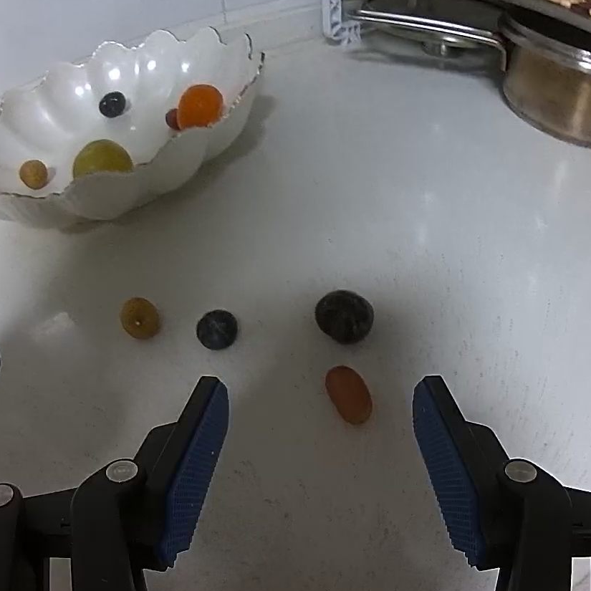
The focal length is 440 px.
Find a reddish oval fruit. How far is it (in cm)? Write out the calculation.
Position in the image: (347, 390)
Edge pixels: (334, 367), (365, 422)
Size in pixels = √((365 − 334)² + (422 − 367)²) = 63 px
Physical size ≈ 3.0 cm
Depth = focal length × physical size ÷ size in pixels = 440 × 3.0 ÷ 63 = 21.0 cm
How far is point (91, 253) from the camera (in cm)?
28.7
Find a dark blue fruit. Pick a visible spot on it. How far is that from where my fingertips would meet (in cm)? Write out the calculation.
Where the fingertips would meet: pixel (324, 387), depth ≈ 12.9 cm
Dark blue fruit: pixel (343, 316), depth ≈ 21.9 cm
Forward = object depth − fingertip depth = 21.9 − 12.9 = 9.0 cm
Right of the fingertips ≈ 1.0 cm
Down from the fingertips ≈ -1.2 cm
Straight-line distance = √(forward² + right² + down²) = √(9.0² + 1.0² + (-1.2)²) = 9.1 cm
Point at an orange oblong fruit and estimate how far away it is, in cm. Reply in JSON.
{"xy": [200, 105], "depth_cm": 33.2}
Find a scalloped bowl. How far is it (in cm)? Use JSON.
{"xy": [49, 122], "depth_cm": 38.3}
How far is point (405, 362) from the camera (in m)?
0.22
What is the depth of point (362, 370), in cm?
22.0
